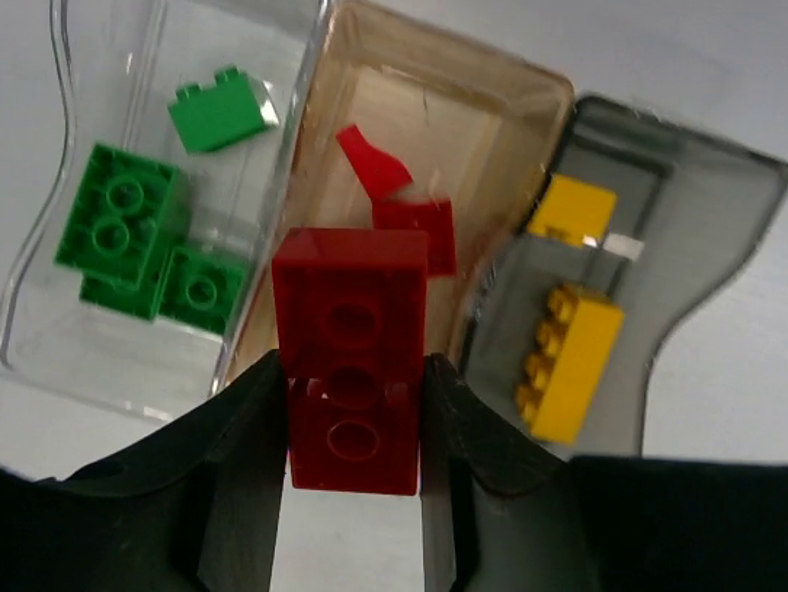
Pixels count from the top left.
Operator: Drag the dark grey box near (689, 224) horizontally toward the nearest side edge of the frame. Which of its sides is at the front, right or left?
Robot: right
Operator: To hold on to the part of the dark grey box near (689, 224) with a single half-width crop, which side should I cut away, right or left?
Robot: left
